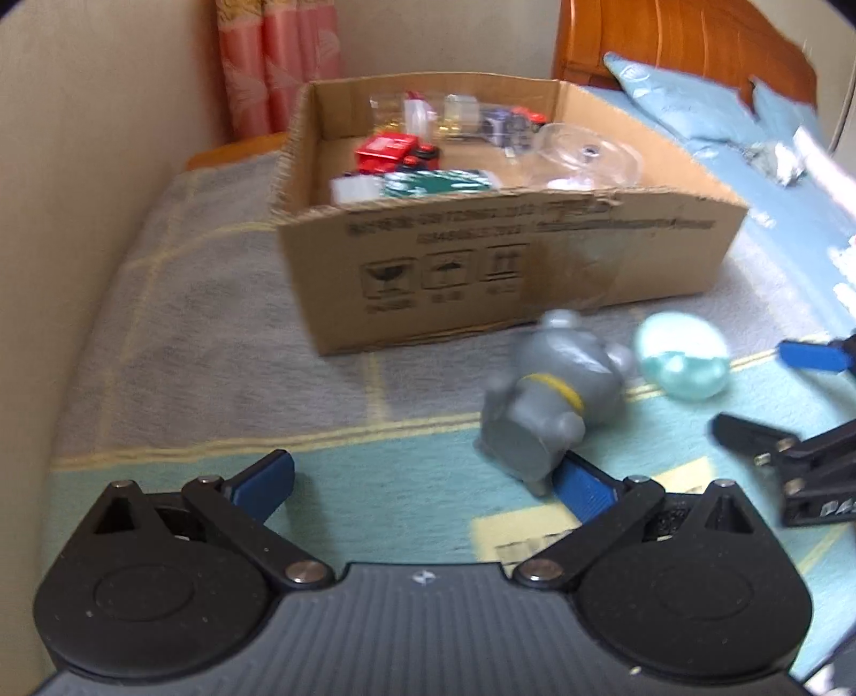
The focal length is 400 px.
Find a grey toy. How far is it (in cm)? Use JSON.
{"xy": [566, 378], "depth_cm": 13.3}
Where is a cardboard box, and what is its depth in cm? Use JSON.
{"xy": [384, 271], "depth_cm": 15.3}
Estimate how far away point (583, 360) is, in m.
0.134
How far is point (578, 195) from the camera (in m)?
0.142
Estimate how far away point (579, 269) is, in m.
0.176
